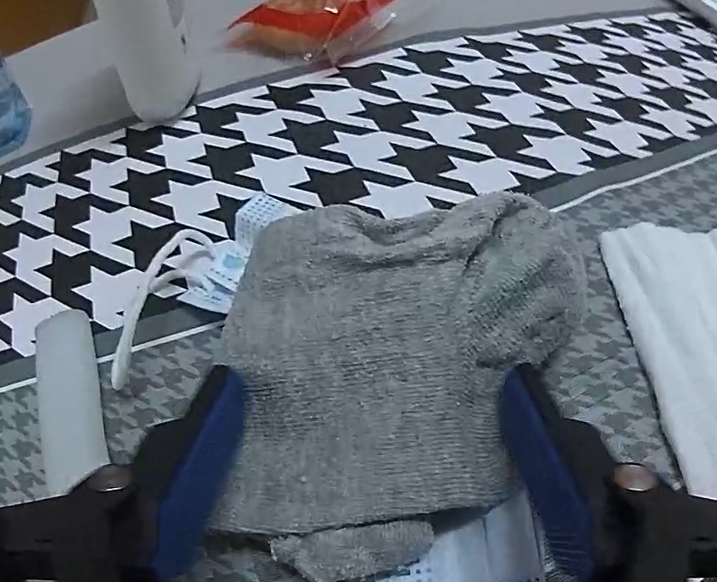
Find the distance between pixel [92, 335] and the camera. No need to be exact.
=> 156mm
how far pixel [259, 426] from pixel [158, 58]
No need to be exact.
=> 170mm
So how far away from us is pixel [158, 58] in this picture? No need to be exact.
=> 202mm
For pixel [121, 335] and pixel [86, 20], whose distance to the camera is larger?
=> pixel [86, 20]
